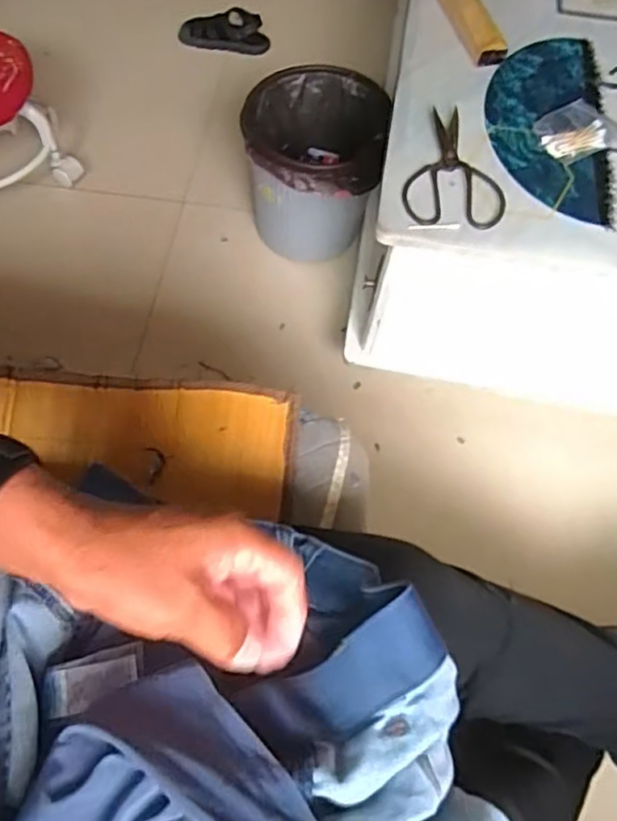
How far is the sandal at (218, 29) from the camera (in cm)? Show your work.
Edge pixels: (177, 32), (270, 45)
Physical span ~ 21.8 cm
Span in the image = sqrt((270 - 177)**2 + (45 - 32)**2) = 94 px
Focal length ~ 640 px
Depth = focal length * physical span / span in the image = 640 * 21.8 / 94 = 148.4 cm
